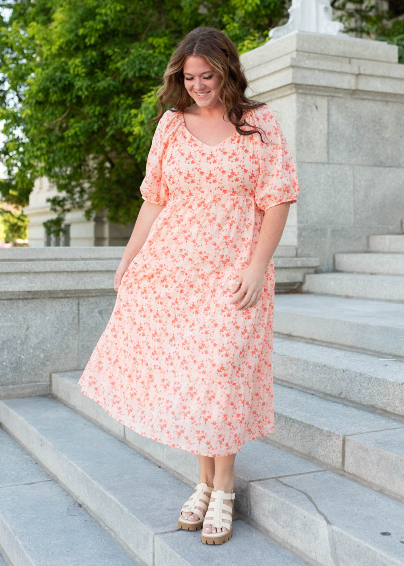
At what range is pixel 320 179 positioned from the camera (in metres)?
5.99

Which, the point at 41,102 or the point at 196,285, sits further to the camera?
the point at 41,102

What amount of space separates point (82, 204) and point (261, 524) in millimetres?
16862

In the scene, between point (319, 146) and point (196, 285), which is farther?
point (319, 146)

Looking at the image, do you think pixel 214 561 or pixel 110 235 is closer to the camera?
pixel 214 561

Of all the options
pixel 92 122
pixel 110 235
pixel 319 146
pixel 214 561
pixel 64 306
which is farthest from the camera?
pixel 110 235

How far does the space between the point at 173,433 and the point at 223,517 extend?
39cm

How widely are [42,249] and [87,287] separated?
439 mm

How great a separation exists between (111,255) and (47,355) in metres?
0.93

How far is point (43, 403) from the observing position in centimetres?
477

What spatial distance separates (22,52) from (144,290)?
1370 centimetres

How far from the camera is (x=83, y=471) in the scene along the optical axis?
3355 millimetres

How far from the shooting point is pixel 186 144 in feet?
8.70

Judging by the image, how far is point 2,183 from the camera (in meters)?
19.7

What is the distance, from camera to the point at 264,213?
8.67ft

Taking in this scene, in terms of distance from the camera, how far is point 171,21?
13.5 metres

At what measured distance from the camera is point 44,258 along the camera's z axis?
4.93 metres

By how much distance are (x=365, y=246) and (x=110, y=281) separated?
261 centimetres

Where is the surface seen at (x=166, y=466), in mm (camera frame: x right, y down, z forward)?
(-182, 952, 3373)

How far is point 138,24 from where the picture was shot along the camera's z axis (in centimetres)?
1325

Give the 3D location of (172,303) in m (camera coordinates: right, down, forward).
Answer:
(-0.12, 0.09, 2.69)

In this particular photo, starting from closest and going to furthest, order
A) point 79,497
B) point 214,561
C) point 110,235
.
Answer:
1. point 214,561
2. point 79,497
3. point 110,235

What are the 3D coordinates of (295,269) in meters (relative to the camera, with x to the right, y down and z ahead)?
(0.84, -0.12, 5.84)
